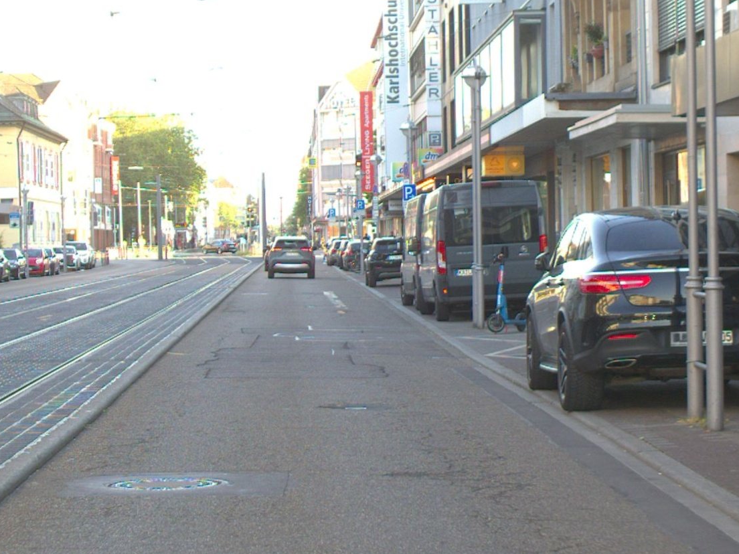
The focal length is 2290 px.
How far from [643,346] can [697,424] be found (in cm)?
92

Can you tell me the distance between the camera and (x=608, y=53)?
49500mm

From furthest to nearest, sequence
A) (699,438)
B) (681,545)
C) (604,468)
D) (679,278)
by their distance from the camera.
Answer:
1. (679,278)
2. (699,438)
3. (604,468)
4. (681,545)

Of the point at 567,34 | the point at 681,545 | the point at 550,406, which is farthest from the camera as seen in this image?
the point at 567,34

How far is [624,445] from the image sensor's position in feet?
55.9

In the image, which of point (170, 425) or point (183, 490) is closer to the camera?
point (183, 490)

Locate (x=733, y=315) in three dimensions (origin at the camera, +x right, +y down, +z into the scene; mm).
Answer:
(2683, 284, 16987)

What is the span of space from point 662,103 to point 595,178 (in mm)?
10866

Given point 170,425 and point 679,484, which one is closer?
point 679,484

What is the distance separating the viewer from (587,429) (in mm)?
18339

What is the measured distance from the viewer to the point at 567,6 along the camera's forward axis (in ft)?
186

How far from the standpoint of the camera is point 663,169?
42279 mm

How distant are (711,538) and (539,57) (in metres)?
45.6

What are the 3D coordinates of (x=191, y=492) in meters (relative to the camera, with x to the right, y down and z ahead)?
(-1.08, 1.30, 13.86)

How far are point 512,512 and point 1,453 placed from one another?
14.3 ft

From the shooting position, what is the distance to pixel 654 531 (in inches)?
475

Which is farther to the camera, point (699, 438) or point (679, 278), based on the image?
point (679, 278)

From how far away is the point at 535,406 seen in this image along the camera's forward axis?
20.7m

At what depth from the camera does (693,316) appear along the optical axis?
61.0 ft

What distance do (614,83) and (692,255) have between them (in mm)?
30486

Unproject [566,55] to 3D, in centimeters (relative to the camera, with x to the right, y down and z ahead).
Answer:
(486, -542, 5677)

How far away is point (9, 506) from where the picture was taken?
12.8m

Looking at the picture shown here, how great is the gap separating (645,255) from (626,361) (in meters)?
0.89
